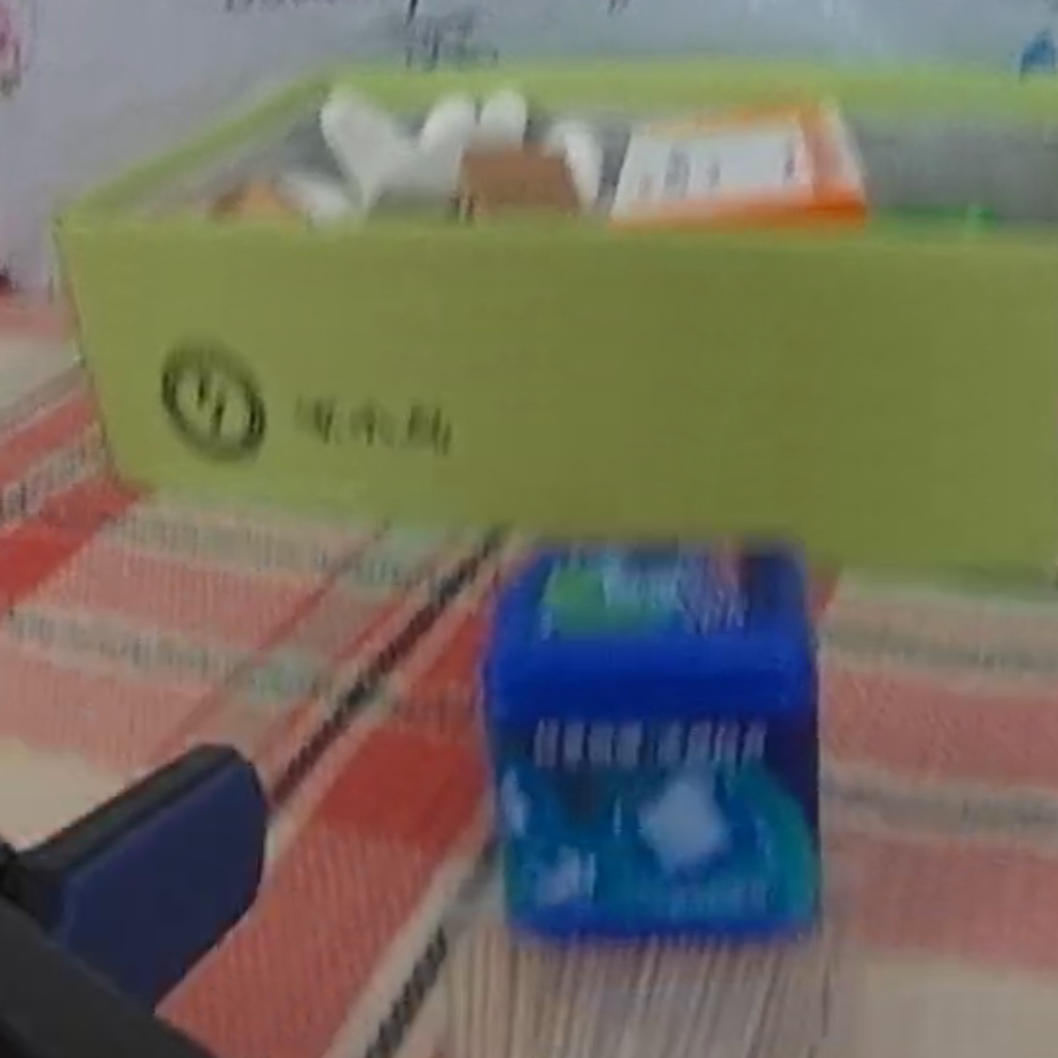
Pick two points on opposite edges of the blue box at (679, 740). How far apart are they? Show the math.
Real size ≈ 5.2 cm
Edges: (490, 745), (816, 737)
Size in pixels = √((816 − 490)² + (745 − 737)²) = 326 px
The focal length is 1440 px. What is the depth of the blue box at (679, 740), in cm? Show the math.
Depth = focal length × real size / size in pixels = 1440 × 5.2 / 326 = 23.0 cm
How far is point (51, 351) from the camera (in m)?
0.513
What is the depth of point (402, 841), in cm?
27.1
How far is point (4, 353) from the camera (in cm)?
51.6
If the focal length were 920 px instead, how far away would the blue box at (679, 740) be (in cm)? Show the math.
Depth = focal length × real size / size in pixels = 920 × 5.2 / 326 = 14.7 cm
